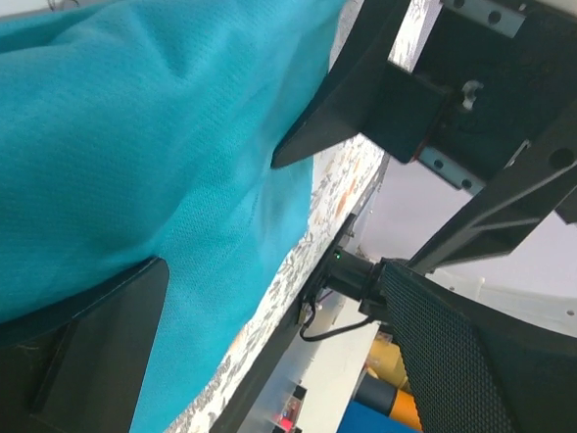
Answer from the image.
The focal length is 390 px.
Measured from the camera, the spot at 88,103 is 8.1 centimeters away.
The spot at 145,48 has a depth from the camera of 9.1 centimeters.
Relative to the camera, the spot at 195,396 sits at a depth of 21.0 centimeters.
Taking depth into account, the spot at 311,135 and the spot at 88,103 are 14.7 centimeters apart.
The spot at 311,135 appears at a camera distance of 21.5 centimeters.
Comparing the spot at 380,157 with the spot at 25,386, the object at greater depth is the spot at 380,157.
